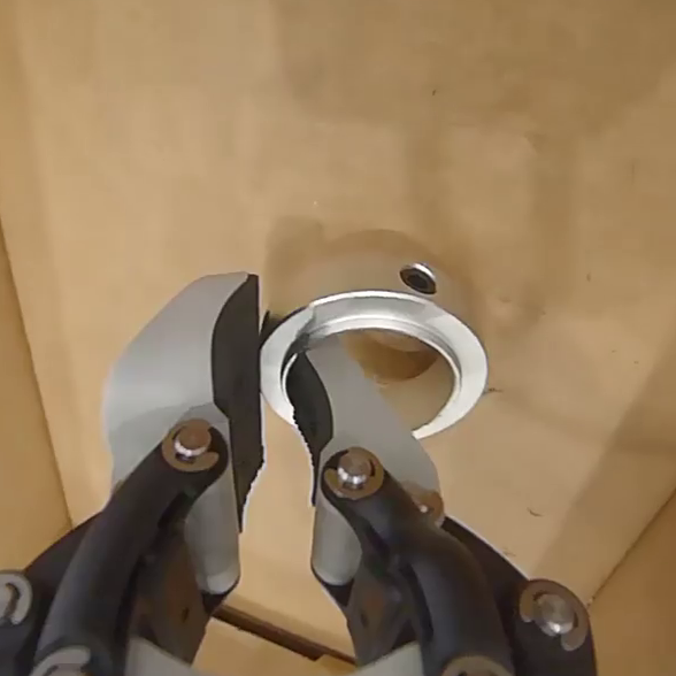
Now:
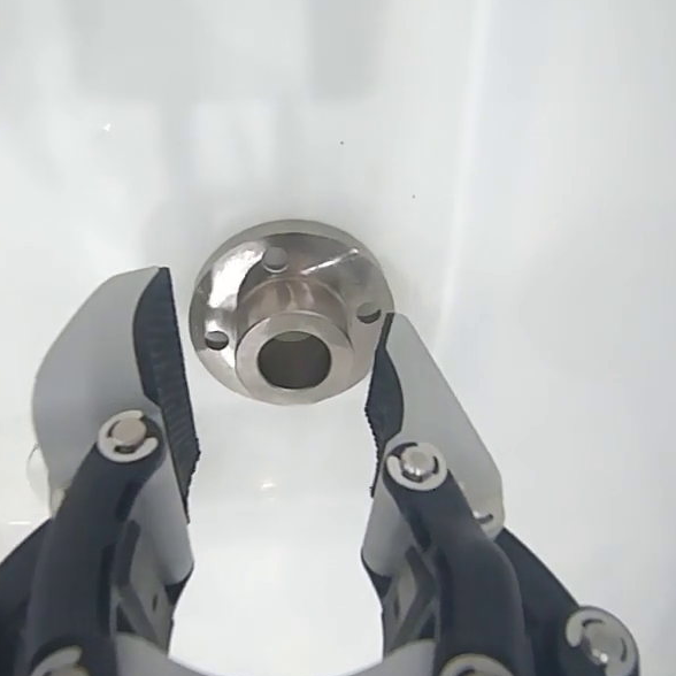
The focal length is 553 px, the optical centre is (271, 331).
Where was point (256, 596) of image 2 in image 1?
out of view
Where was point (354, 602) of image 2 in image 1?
out of view
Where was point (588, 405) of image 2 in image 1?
out of view
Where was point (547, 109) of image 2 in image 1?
out of view
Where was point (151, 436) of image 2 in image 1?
on the gripper
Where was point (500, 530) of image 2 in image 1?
on the gripper
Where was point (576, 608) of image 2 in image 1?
on the gripper
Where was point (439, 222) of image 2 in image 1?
out of view
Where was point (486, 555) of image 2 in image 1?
on the gripper
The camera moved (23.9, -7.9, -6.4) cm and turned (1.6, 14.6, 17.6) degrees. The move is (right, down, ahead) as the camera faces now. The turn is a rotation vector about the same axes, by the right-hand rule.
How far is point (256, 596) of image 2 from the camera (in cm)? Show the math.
Match in image 1: out of view, so can't triangulate
Depth by eye ≈ 23.5 cm
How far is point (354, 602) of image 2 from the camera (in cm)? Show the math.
Match in image 1: out of view, so can't triangulate
Depth by eye ≈ 24.4 cm
